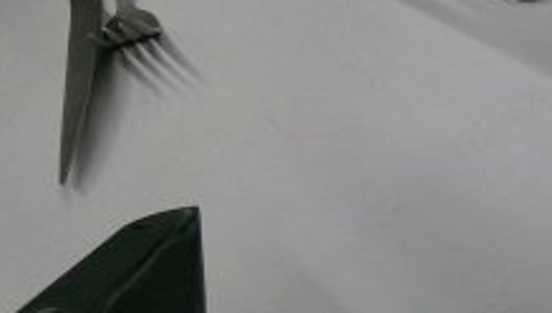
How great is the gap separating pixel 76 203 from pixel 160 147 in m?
0.031

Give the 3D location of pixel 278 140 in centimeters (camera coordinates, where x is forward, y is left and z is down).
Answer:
(18.5, -0.2, -0.5)

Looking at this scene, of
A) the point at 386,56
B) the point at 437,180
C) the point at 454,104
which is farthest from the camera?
the point at 386,56

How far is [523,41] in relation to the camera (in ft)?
0.638

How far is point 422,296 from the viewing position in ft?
0.441

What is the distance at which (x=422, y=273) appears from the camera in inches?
5.47

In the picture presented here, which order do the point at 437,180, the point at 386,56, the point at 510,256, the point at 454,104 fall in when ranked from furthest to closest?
the point at 386,56, the point at 454,104, the point at 437,180, the point at 510,256

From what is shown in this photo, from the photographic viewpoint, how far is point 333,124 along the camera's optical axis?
0.606 ft

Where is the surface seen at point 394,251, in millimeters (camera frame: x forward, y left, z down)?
(146, -32, 26)

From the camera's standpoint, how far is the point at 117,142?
20.2 cm

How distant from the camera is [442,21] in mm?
212

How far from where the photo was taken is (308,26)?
0.748ft

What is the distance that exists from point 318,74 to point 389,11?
0.046 m

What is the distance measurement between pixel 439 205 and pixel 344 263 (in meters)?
0.033

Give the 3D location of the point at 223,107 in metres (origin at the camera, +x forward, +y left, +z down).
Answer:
(0.203, 0.018, -0.017)

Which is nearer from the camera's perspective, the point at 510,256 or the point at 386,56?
the point at 510,256

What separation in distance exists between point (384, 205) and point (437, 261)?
0.024 metres

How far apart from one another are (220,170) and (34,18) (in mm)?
144

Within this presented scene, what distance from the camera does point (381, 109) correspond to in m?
0.185

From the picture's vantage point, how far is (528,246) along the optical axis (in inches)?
5.38

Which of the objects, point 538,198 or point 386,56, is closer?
point 538,198

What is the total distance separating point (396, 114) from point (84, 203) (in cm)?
10.4

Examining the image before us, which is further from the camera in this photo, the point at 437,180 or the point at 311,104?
the point at 311,104
